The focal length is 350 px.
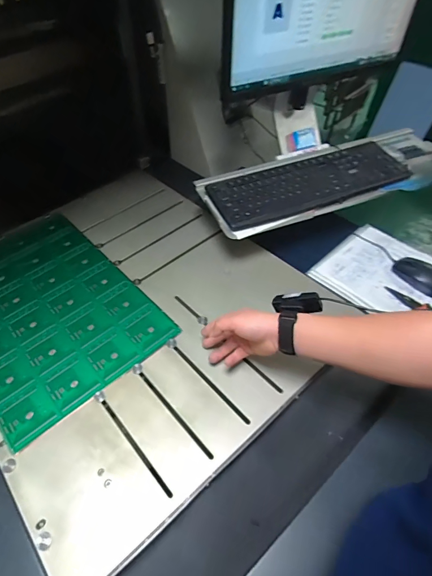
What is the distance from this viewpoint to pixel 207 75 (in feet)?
3.02

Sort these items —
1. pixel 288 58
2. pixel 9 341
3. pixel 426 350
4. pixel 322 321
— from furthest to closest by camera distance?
pixel 288 58
pixel 9 341
pixel 322 321
pixel 426 350

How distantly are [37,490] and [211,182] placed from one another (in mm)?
649

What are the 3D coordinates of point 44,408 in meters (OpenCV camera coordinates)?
(-0.287, 0.201, 0.551)

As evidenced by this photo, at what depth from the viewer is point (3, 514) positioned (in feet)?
1.51

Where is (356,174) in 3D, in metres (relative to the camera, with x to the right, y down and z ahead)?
(0.294, -0.242, 0.801)

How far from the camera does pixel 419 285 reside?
0.76 metres

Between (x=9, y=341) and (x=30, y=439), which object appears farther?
(x=9, y=341)

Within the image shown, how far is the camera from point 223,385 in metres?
0.59

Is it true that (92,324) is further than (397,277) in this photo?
No

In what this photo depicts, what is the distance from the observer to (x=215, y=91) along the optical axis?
951 millimetres

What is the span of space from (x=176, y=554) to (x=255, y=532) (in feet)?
0.37

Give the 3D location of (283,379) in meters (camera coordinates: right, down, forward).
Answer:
(0.108, 0.155, 0.613)

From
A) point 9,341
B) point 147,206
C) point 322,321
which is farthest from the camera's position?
point 147,206

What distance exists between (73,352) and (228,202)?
16.90 inches

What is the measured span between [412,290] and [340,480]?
411 mm

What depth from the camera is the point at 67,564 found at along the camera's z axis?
429 millimetres

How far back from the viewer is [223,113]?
1021 millimetres

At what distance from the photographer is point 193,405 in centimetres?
57.2

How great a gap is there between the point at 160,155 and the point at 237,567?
1336 mm

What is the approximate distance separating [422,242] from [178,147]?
1570 mm

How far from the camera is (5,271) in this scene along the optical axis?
0.75 m
